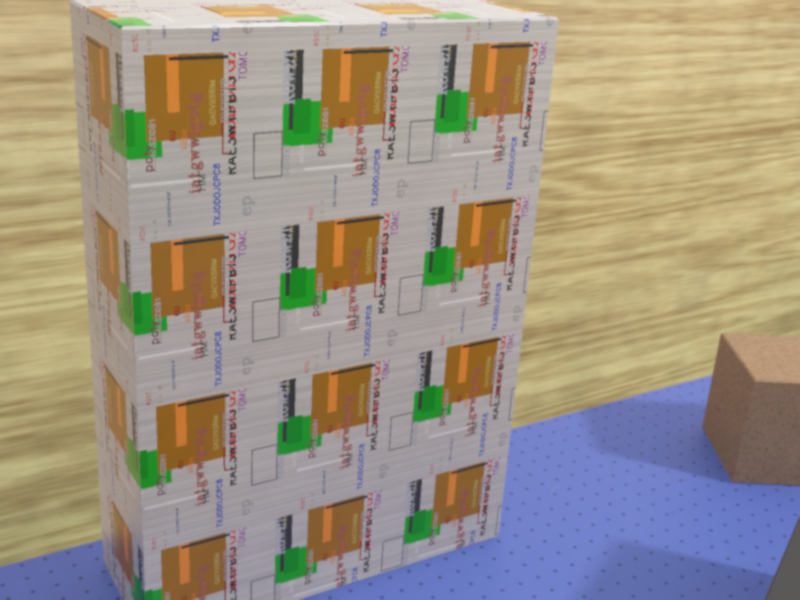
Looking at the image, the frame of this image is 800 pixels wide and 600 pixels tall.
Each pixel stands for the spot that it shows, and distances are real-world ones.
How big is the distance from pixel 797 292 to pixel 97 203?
100.4 centimetres

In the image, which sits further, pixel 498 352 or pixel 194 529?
pixel 498 352

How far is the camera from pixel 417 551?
44.4 cm

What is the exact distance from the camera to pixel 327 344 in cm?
37.9

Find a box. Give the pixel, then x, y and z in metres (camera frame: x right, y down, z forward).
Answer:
[303, 281], at (-0.034, -0.006, 0.364)

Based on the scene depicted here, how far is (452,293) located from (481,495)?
4.02 inches

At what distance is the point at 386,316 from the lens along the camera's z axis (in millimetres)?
389

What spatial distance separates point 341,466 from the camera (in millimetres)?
404

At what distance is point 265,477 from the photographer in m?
0.387

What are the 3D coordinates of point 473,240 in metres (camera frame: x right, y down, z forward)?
(0.028, -0.023, 0.397)

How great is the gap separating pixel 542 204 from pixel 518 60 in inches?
22.22

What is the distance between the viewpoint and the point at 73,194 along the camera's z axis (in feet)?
2.320

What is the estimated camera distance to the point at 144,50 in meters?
0.306

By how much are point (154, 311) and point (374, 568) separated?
0.160 meters

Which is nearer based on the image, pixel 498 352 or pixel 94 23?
pixel 94 23

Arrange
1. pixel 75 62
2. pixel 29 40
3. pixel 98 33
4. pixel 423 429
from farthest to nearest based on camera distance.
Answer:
pixel 29 40, pixel 423 429, pixel 75 62, pixel 98 33

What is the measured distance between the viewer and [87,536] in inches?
31.97

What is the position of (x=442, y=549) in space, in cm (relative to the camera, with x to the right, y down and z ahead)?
(1.8, 10.8, 45.1)
